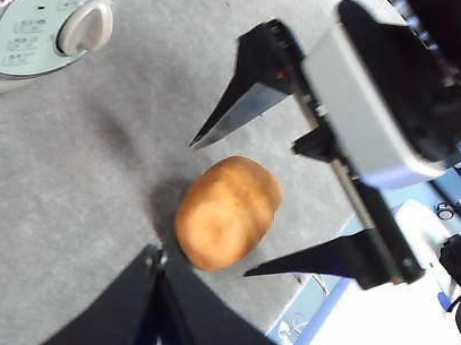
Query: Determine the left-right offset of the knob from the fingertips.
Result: Left 0.040 metres.
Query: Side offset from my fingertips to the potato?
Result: Right 0.046 metres.
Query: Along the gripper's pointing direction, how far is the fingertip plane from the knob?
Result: Around 0.182 metres.
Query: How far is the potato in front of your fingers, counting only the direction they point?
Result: Around 0.185 metres.
